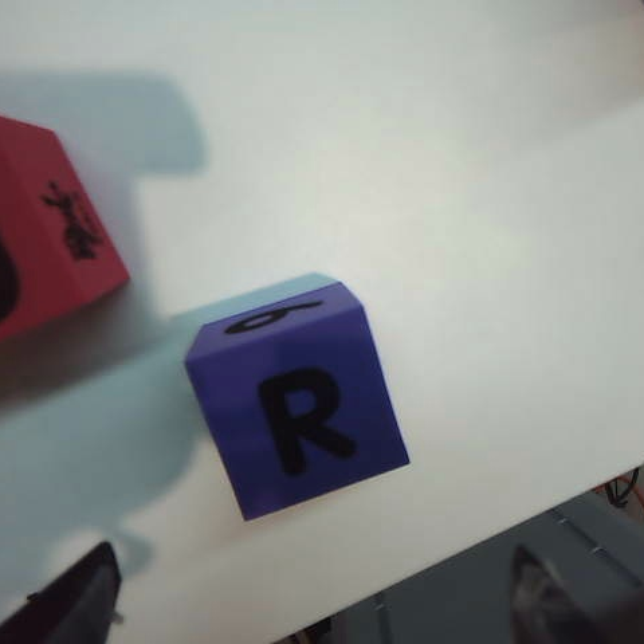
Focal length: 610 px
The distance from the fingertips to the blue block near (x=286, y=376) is 0.08 metres.
